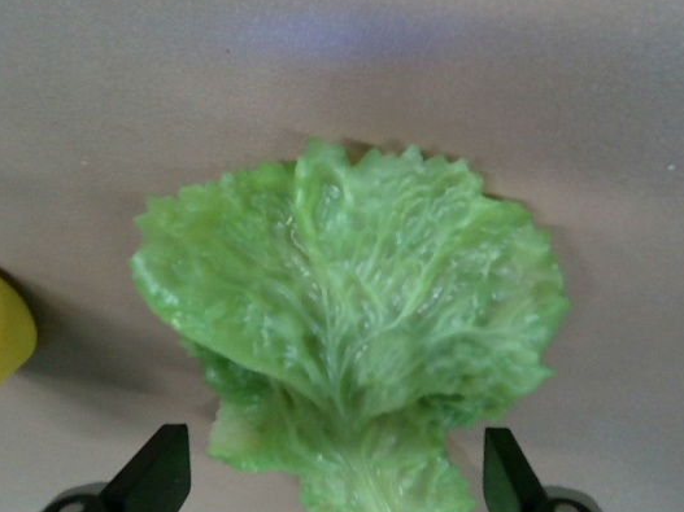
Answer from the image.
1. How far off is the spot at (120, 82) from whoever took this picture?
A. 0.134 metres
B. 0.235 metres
A
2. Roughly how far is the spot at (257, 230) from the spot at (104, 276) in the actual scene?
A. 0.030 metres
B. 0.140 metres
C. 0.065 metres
C
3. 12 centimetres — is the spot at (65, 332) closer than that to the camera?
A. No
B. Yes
A
